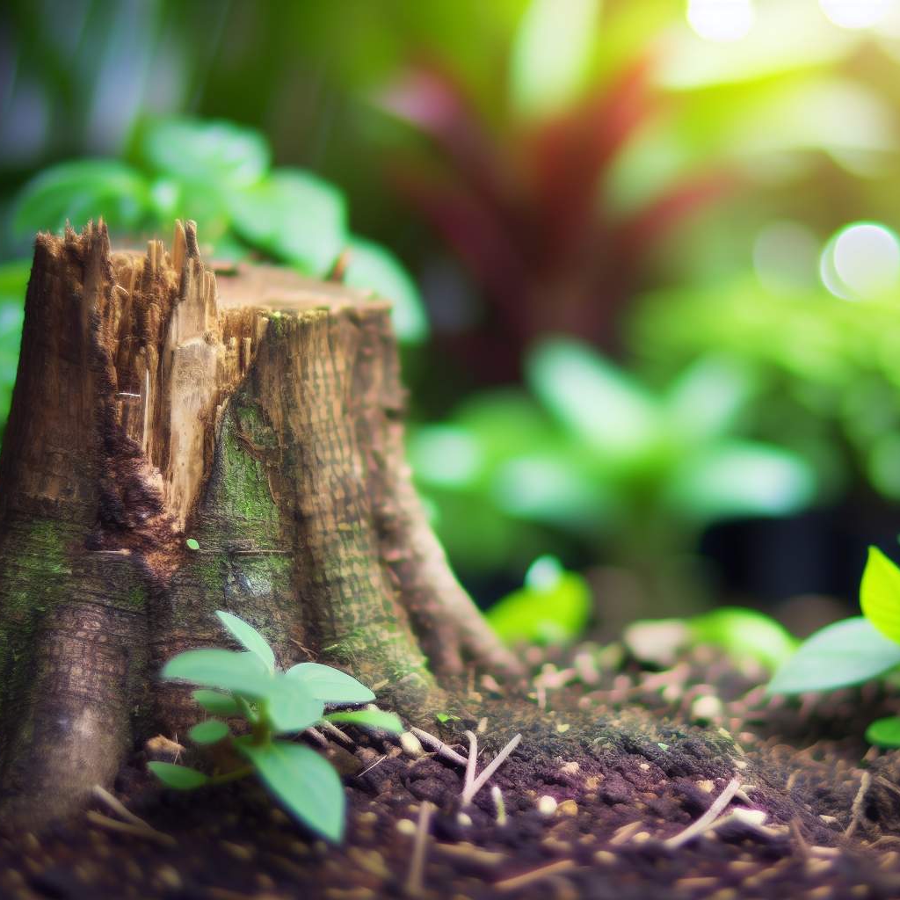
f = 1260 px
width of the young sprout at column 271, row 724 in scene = 64 millimetres
